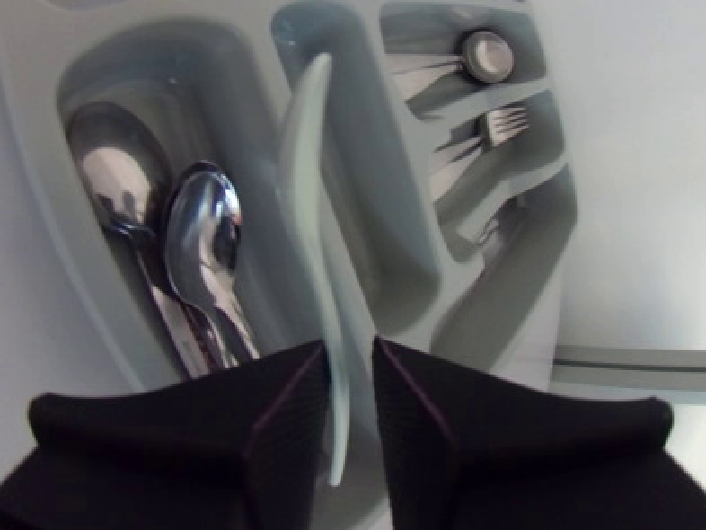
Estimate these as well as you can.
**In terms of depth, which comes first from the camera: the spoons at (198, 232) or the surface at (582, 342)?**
The spoons at (198, 232).

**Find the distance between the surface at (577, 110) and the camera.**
About 506 millimetres.

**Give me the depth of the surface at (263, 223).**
About 129 millimetres.

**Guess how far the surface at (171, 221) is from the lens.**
About 110 millimetres.

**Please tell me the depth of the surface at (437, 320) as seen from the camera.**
About 168 millimetres.

